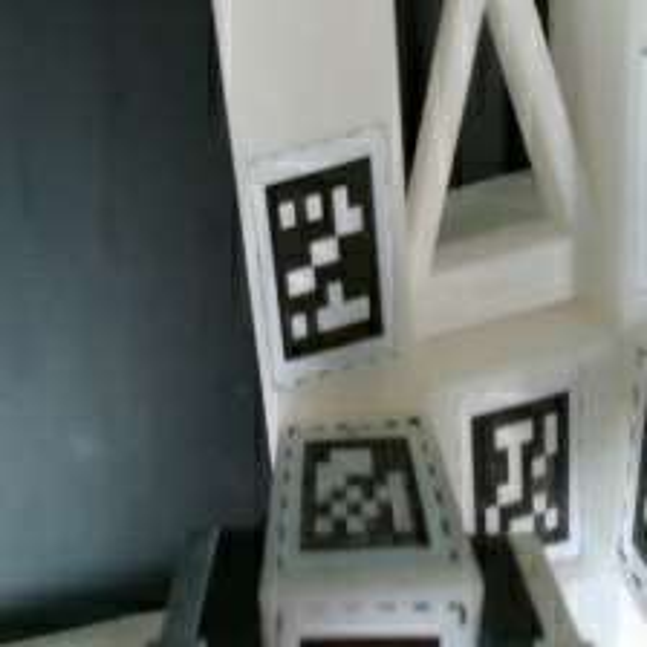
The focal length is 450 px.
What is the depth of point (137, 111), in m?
0.18
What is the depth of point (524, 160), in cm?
18.2
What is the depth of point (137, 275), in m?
0.19
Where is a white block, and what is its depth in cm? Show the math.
Pixel: (368, 541)
Edge pixels: (270, 532), (460, 532)
Apparent size = 460 - 270 = 190 px
True size ≈ 2.8 cm
Distance = focal length × true size / apparent size = 450 × 2.8 / 190 = 6.6 cm
